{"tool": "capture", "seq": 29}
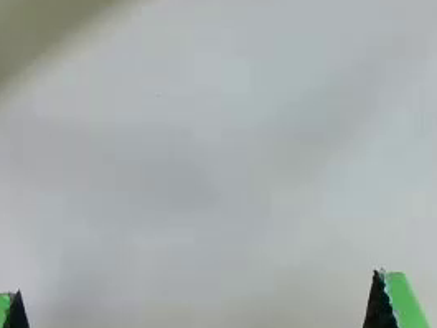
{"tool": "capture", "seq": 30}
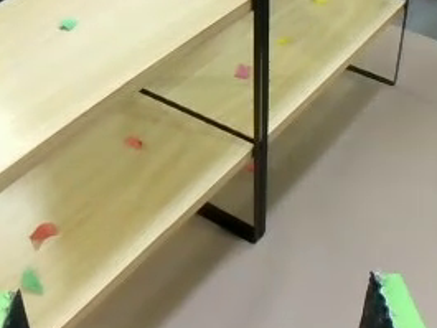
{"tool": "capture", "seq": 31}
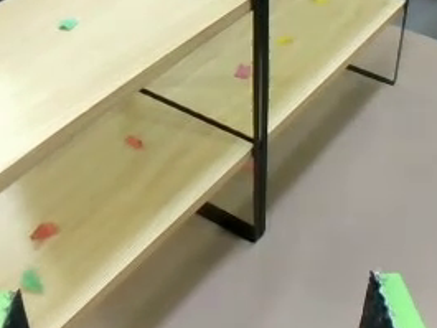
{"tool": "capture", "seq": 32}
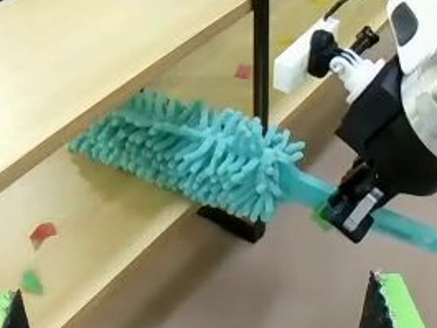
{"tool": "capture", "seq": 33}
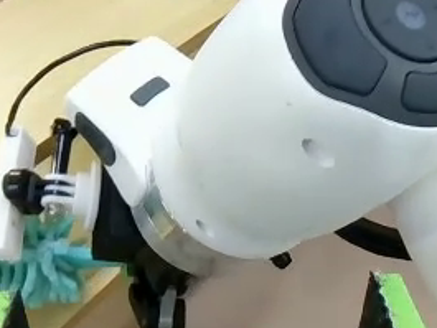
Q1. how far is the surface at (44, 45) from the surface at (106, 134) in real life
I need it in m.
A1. Around 0.240 m

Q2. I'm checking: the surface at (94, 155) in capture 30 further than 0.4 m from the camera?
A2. Yes

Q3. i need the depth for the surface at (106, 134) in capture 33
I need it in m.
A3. Around 0.281 m

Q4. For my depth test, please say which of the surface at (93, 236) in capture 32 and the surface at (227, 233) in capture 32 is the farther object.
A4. The surface at (227, 233) in capture 32

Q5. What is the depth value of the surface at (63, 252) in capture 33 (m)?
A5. Around 0.438 m

